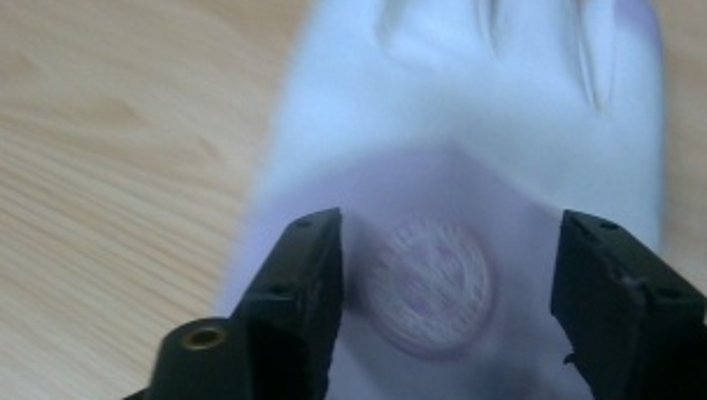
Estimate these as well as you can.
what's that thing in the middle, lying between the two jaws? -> it looks like a white and purple rubber glove.
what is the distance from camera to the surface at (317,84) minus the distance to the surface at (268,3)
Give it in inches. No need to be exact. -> Around -3 inches, I think.
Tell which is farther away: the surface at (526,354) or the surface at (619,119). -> That's the surface at (619,119).
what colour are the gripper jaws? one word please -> black
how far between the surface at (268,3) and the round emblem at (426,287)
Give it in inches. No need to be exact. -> Around 6 inches, point to point.
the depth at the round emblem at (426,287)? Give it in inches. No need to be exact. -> Maybe 4 inches.
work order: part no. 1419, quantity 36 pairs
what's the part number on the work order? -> part no. 1419
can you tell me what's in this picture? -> a blurry close-up of a white and lilac glove with a round raised mark on it, lying on a light wood-grain surface between two black gripper jaws.
